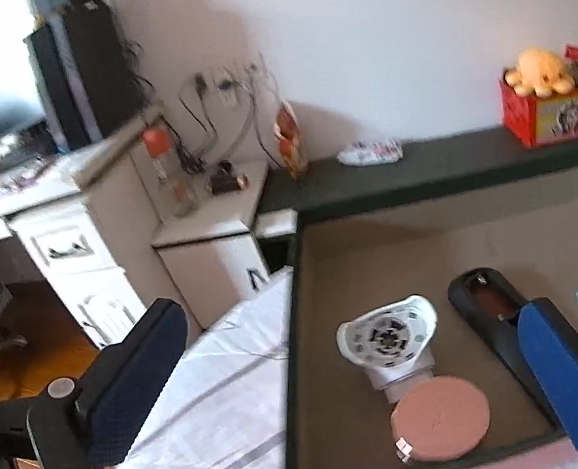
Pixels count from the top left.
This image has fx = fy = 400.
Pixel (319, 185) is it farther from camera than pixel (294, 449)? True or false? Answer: true
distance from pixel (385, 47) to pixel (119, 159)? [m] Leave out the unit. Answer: 0.817
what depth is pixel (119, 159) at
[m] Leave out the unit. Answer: 0.983
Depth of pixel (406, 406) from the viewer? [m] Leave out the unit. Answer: 0.168
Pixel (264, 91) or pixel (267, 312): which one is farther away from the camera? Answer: pixel (264, 91)
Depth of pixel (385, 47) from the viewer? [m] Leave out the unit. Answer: 1.068
